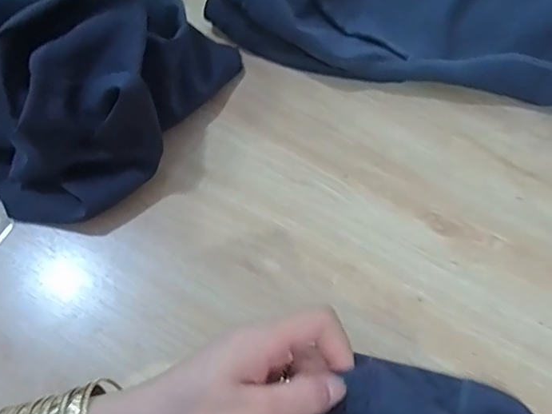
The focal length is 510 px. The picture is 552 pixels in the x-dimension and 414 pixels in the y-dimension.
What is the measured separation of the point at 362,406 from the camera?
0.252 meters

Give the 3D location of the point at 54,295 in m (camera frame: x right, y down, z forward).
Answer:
(-0.175, 0.070, 0.388)

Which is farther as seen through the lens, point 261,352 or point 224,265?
point 224,265

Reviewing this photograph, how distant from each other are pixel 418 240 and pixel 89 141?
27.0 cm

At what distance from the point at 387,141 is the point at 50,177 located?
280 millimetres

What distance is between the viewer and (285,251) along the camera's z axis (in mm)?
409

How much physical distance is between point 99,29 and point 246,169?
0.495 ft

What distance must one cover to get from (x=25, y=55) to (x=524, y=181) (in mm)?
397

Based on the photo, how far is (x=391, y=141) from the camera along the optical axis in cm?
46.0

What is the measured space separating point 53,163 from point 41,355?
0.147 metres

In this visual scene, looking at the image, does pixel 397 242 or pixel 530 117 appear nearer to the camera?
pixel 397 242

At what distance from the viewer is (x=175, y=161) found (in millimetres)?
437

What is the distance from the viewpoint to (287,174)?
0.437 metres

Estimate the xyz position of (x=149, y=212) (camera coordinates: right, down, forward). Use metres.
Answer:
(-0.105, 0.006, 0.419)

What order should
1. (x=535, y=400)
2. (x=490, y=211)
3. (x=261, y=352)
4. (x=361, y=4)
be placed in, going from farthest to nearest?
(x=361, y=4) > (x=490, y=211) > (x=535, y=400) > (x=261, y=352)

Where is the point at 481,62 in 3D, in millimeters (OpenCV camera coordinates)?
(169, -117, 461)

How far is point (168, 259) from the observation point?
0.406 m

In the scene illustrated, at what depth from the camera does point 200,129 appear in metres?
0.451

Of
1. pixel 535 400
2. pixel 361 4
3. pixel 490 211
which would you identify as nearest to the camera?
pixel 535 400

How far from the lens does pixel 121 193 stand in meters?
0.402

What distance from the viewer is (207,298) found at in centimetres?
39.3

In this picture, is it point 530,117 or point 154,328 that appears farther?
point 530,117

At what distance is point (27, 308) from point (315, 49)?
1.025 feet
